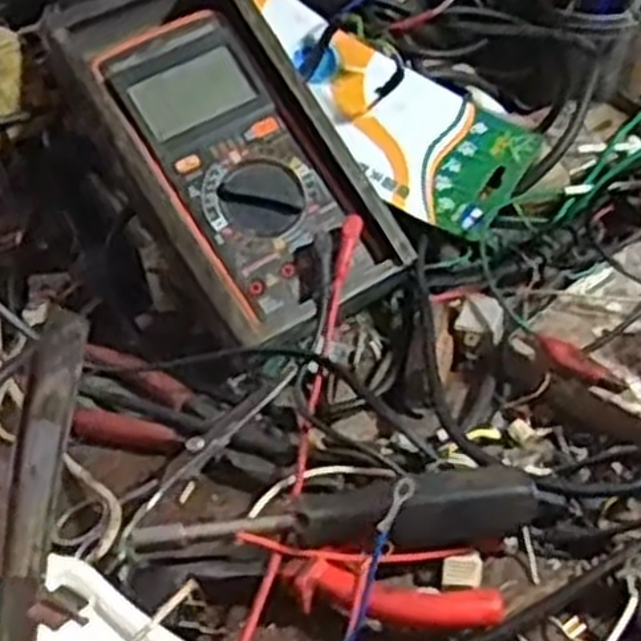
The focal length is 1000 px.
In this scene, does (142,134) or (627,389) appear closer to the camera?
(627,389)

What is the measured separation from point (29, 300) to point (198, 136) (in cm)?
13.9

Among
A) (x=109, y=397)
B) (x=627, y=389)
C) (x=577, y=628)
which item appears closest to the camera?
(x=577, y=628)

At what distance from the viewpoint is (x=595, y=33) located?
0.630 m

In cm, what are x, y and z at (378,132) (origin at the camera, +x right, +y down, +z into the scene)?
(3.5, -11.2, 59.2)

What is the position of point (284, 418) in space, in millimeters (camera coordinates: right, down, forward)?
(-17, 47, 487)

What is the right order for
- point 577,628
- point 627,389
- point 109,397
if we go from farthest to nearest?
point 109,397 → point 627,389 → point 577,628

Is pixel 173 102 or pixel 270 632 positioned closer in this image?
pixel 270 632

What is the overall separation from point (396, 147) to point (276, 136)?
8.2 centimetres

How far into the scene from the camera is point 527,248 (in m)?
0.563

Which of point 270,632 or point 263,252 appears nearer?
point 270,632

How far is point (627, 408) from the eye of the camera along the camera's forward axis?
45.2 centimetres

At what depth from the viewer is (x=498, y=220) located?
0.582m

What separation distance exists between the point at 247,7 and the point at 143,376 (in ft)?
0.687

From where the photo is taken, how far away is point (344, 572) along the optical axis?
1.324ft

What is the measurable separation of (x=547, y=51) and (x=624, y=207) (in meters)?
0.146

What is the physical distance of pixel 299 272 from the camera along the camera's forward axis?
20.39 inches

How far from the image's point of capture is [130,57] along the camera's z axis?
54.6 cm

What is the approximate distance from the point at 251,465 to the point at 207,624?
8.5 cm

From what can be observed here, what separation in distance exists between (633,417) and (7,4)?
487mm

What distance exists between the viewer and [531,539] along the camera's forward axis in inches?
16.79

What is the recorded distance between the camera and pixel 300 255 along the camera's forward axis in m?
0.520

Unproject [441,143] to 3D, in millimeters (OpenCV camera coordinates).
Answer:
(71, -104, 583)
